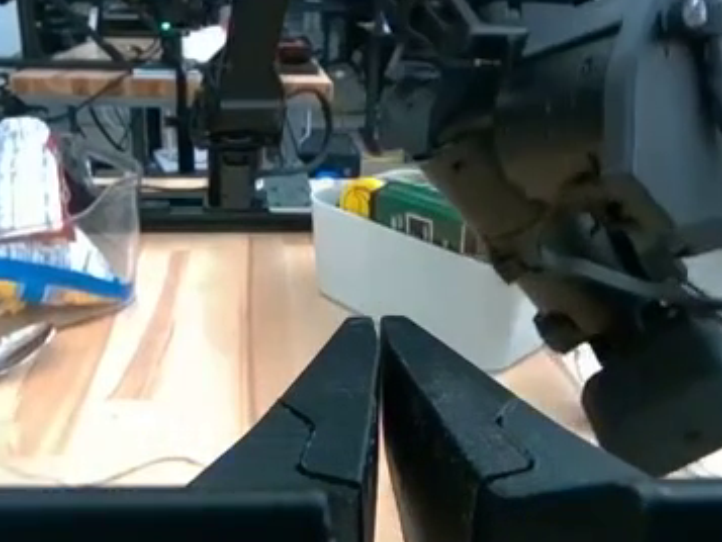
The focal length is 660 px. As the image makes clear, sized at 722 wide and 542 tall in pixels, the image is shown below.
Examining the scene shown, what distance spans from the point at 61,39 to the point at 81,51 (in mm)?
75

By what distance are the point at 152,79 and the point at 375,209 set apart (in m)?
1.292

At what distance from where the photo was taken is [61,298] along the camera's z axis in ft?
1.549

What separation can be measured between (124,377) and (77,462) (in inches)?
3.18

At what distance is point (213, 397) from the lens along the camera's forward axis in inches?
16.06

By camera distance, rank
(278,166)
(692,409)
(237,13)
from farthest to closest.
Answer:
(278,166) > (237,13) > (692,409)

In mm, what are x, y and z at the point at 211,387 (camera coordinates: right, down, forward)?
(-96, 74, 419)

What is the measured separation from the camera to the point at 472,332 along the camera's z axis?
1.494 ft

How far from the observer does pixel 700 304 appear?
25.0 cm

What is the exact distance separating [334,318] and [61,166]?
241 mm

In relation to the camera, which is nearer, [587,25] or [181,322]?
[587,25]

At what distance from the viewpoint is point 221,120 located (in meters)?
0.596

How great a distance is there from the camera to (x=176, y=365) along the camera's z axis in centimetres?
43.7

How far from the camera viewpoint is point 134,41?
6.433ft

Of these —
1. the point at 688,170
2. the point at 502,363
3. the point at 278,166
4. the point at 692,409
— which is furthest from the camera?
the point at 278,166

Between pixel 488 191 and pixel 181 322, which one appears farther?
pixel 181 322

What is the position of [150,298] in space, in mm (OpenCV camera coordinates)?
(-169, 22, 522)

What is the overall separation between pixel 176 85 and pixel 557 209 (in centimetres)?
151.2

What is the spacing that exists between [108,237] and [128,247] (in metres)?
0.022

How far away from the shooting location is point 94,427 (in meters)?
0.374

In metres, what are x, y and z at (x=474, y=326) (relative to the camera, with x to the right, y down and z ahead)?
(0.076, 0.037, 0.452)

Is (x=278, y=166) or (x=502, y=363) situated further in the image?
(x=278, y=166)

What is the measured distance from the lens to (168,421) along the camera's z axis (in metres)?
0.385
